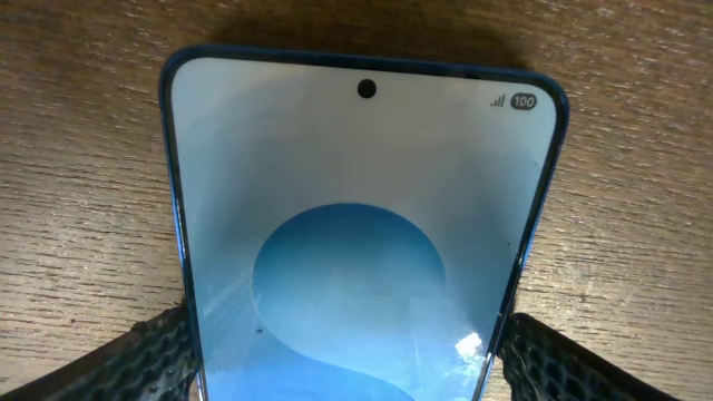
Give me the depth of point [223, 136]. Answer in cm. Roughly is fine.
7 cm
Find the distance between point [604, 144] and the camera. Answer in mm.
82 mm
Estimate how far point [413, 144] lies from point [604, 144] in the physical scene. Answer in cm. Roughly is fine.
5 cm
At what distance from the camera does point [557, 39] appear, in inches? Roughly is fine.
3 in
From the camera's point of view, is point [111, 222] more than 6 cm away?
Yes
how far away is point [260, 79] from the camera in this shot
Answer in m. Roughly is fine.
0.07 m
